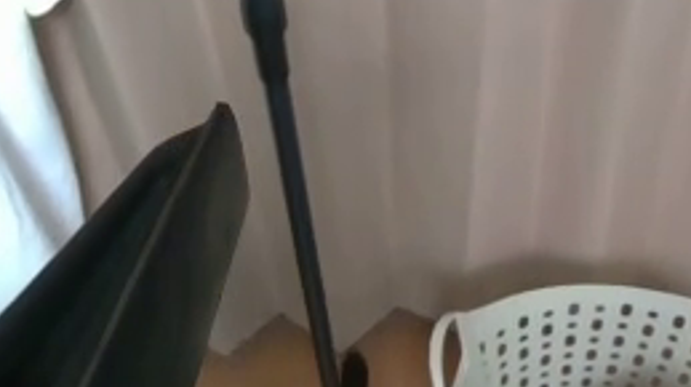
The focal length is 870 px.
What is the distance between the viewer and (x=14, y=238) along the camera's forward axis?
0.974 m

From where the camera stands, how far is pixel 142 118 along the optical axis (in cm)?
108.5

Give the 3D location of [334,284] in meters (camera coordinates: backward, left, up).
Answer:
(-1.325, 0.010, -0.138)

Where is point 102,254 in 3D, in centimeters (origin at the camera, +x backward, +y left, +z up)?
(-15.1, 3.9, -1.0)

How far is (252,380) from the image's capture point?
1427 millimetres

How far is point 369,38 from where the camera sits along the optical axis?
1.053 metres

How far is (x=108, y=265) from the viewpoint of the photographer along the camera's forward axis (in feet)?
0.491

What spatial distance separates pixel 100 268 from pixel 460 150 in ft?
3.270

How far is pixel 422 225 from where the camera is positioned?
1.283m

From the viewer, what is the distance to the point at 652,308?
1093 millimetres

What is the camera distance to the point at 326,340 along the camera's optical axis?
983 mm

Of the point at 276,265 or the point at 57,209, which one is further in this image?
the point at 276,265

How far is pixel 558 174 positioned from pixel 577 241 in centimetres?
14.6

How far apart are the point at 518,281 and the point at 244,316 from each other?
0.448 m

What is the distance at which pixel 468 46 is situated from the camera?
3.253ft

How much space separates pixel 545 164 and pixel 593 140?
7.9 cm

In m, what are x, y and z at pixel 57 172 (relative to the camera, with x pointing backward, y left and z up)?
(-1.006, 0.309, 0.024)

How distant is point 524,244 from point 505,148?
21.7 centimetres

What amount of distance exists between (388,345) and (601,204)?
0.461m
